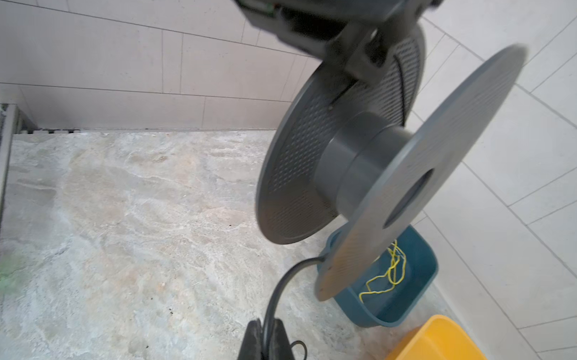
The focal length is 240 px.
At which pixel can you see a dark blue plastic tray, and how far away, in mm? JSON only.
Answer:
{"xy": [413, 300], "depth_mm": 413}

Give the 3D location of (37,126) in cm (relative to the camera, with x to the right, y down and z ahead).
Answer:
(-50.3, -10.1, 44.3)

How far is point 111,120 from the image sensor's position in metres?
0.506

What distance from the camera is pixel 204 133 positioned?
21.94 inches

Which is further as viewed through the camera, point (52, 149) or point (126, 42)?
point (126, 42)

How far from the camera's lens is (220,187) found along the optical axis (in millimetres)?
477

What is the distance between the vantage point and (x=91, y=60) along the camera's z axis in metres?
0.423

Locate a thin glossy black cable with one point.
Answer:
[276, 293]

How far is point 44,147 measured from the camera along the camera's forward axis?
38.3 centimetres

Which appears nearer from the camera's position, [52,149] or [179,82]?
[52,149]

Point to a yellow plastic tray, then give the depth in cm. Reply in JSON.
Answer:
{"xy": [436, 356], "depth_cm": 43.4}

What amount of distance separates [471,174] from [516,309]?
0.241 metres

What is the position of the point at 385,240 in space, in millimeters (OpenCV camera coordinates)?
(78, 48, 200)

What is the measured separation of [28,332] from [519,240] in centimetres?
74.6

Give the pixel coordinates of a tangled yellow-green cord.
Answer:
[394,268]

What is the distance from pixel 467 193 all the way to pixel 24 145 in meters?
0.823

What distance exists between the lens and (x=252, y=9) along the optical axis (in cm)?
12.4

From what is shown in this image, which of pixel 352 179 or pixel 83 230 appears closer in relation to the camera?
pixel 352 179

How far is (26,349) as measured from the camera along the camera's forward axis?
23.1 cm

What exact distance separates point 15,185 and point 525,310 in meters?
0.875

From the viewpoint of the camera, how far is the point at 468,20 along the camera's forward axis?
0.505 m

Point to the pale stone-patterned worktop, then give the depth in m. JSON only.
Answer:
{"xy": [122, 227], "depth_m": 0.355}

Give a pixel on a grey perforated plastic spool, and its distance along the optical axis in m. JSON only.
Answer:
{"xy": [355, 164], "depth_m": 0.173}
